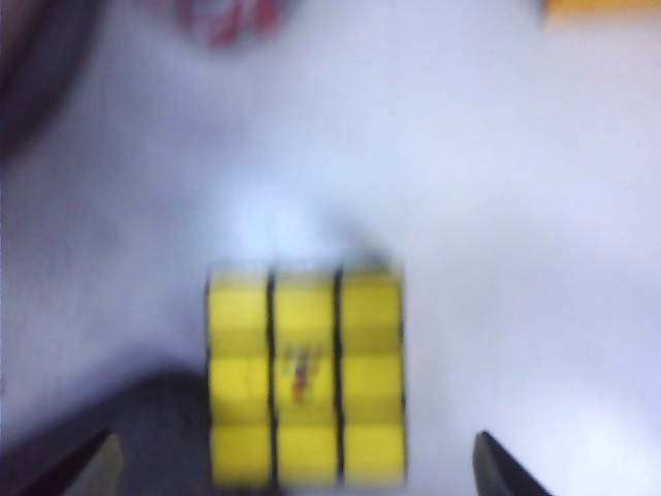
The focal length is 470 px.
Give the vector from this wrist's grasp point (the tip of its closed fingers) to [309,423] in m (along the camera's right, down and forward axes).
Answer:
(0.001, 0.011, 0.038)

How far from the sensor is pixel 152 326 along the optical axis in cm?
19.4

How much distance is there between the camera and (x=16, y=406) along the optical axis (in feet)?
0.648

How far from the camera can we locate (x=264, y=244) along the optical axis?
19.0 centimetres

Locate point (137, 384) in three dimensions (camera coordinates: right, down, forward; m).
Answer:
(-0.077, 0.052, 0.181)

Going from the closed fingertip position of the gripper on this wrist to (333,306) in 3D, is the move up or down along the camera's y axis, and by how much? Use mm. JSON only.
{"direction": "up", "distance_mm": 22}

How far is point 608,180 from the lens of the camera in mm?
183

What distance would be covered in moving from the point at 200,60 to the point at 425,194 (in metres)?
0.104

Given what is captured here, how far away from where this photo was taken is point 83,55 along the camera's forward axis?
19.1cm

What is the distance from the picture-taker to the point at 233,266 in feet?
0.627

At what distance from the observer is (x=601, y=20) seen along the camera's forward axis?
7.08 inches

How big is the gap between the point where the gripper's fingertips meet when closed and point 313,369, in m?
0.037

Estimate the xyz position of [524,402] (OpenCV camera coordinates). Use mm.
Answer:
(73, 61, 187)

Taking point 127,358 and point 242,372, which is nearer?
point 242,372

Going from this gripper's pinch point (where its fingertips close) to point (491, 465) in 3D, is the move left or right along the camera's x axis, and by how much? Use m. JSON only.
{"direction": "right", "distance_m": 0.037}

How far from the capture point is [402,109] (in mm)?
185

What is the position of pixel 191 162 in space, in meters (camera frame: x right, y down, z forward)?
(-0.060, -0.035, 0.190)

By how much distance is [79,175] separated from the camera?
19.3cm

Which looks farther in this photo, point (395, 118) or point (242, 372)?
point (395, 118)

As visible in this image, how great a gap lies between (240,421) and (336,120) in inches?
4.59

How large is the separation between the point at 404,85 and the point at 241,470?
5.81 inches

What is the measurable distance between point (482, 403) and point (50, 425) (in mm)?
167

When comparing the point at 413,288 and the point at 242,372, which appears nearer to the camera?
the point at 242,372

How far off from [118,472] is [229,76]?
148 mm

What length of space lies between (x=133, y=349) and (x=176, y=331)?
1.9 cm
